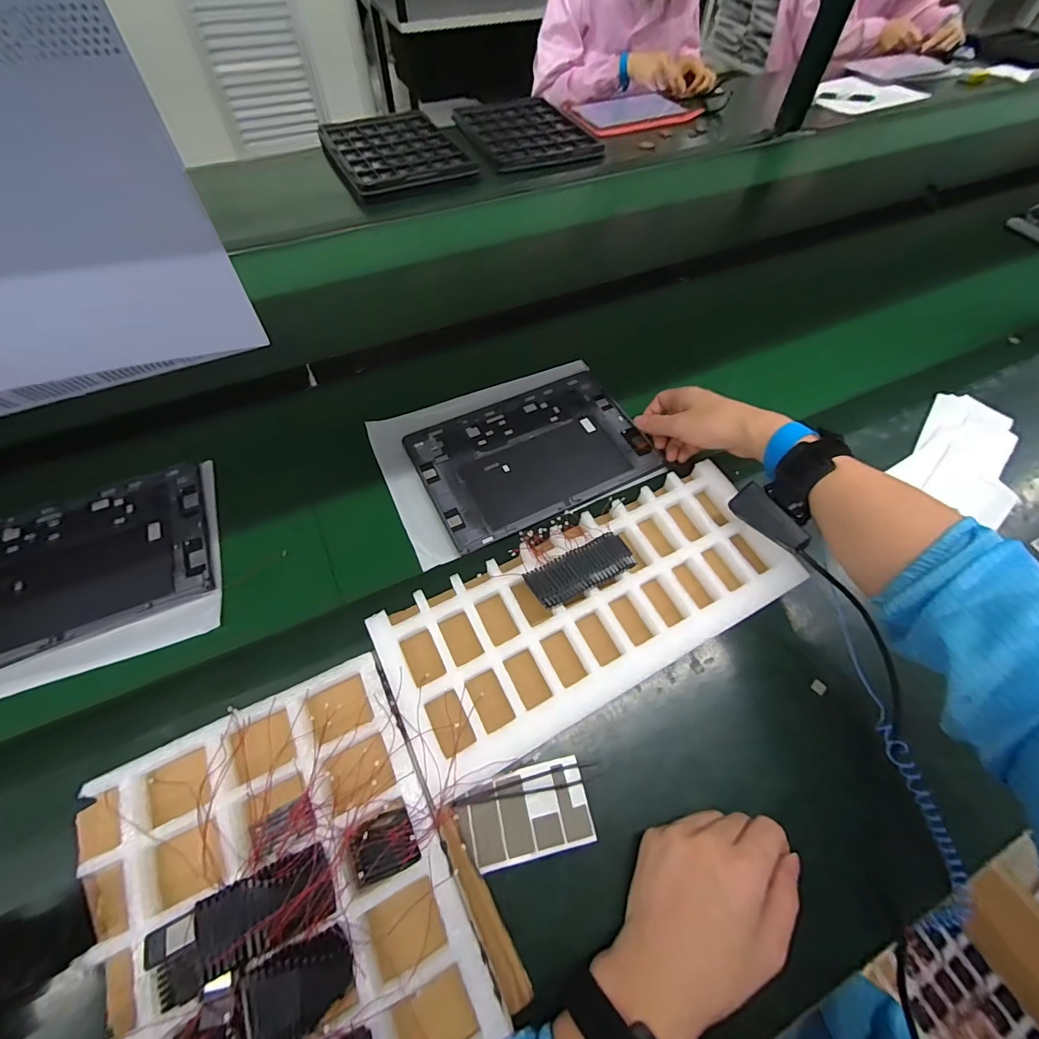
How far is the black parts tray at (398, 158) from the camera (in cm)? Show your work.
Opposite edges: (318, 130), (478, 174)
Physical size ~ 32.9 cm
Size in pixels = sqrt((478 - 318)**2 + (174 - 130)**2) = 166 px
Focal length ~ 450 px
Depth = focal length * physical size / size in pixels = 450 * 32.9 / 166 = 89.2 cm
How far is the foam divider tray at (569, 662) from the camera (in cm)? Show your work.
Opposite edges: (419, 764), (794, 558)
Physical size ~ 38.3 cm
Size in pixels = sqrt((794 - 419)**2 + (764 - 558)**2) = 428 px
Depth = focal length * physical size / size in pixels = 450 * 38.3 / 428 = 40.3 cm
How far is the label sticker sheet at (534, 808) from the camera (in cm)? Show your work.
Opposite edges: (460, 834), (587, 797)
Physical size ~ 9.9 cm
Size in pixels = sqrt((587 - 460)**2 + (834 - 797)**2) = 132 px
Depth = focal length * physical size / size in pixels = 450 * 9.9 / 132 = 33.8 cm
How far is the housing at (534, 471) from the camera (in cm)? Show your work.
Opposite edges: (430, 501), (632, 424)
Physical size ~ 24.6 cm
Size in pixels = sqrt((632 - 430)**2 + (501 - 424)**2) = 216 px
Depth = focal length * physical size / size in pixels = 450 * 24.6 / 216 = 51.2 cm
